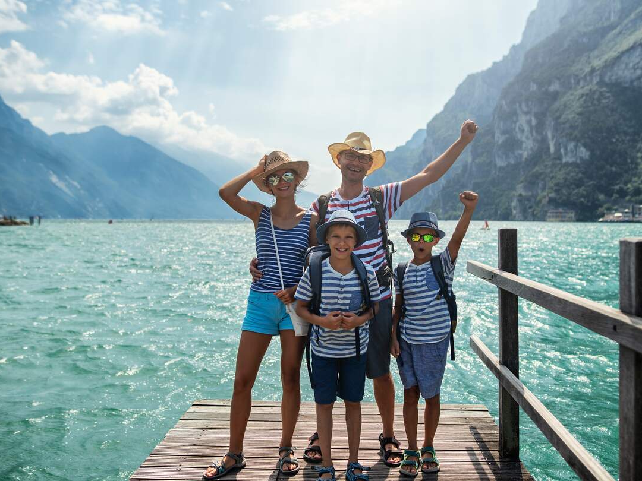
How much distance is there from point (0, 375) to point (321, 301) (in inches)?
400

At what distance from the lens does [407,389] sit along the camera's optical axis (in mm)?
3901

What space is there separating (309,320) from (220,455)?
177 centimetres

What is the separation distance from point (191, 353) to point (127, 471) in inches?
227

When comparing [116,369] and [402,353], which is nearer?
[402,353]

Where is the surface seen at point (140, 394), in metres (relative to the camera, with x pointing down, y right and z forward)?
(3.07, -3.60, 9.19)

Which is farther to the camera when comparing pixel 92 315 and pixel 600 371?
pixel 92 315

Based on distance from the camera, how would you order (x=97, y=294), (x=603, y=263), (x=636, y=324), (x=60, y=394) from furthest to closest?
(x=603, y=263), (x=97, y=294), (x=60, y=394), (x=636, y=324)

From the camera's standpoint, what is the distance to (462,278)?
993 inches

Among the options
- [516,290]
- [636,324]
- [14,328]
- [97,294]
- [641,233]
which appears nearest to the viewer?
[636,324]

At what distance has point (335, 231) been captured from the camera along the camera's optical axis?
349 centimetres

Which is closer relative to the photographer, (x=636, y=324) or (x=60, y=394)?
(x=636, y=324)

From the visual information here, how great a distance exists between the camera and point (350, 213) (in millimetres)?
3552

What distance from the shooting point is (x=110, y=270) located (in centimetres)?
3044

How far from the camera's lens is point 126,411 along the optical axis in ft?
27.4

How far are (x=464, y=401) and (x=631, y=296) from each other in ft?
23.6

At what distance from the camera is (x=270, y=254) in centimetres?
389

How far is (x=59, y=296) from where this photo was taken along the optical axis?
20.7 metres

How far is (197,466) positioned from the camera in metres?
4.01

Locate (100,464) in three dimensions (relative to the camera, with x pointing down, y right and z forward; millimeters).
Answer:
(3171, -3113, 6542)

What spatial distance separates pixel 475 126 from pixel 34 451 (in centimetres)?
754

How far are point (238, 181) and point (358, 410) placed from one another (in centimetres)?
217

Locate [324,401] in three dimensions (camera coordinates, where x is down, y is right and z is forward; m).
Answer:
(1.27, 0.03, 3.56)
